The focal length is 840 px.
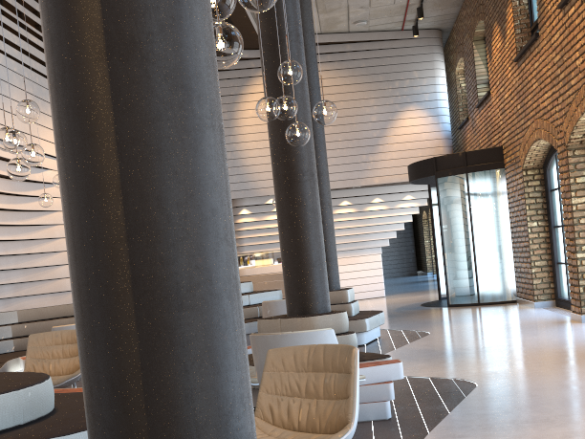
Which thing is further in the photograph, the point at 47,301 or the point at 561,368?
the point at 47,301

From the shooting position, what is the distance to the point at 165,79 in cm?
173

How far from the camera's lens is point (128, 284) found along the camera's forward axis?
1686 millimetres

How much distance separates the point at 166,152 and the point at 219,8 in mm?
1582

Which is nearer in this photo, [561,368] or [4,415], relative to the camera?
[4,415]

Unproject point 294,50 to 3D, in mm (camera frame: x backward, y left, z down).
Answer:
(-7136, -12, -1387)

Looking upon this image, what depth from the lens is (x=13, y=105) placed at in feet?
32.7

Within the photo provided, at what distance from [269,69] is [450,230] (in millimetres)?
9197

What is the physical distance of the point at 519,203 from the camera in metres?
14.2

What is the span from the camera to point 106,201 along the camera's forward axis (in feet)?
5.57

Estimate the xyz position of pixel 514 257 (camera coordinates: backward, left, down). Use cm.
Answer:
(-1511, -388, 69)

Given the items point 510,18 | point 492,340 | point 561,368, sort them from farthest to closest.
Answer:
point 510,18, point 492,340, point 561,368

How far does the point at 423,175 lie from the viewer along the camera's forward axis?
16187 mm

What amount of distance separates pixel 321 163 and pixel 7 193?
412 centimetres

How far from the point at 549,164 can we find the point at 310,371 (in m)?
10.3

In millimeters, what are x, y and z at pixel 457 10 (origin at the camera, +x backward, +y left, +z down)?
(-19011, -3529, -4462)

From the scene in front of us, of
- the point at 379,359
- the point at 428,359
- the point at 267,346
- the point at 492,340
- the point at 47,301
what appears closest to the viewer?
the point at 267,346

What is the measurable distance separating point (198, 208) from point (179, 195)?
0.17ft

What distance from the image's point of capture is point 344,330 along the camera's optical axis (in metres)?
6.94

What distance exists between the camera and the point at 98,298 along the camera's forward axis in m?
1.71

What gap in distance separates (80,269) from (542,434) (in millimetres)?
3944

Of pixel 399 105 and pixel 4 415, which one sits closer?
pixel 4 415

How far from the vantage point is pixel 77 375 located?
7.04 m
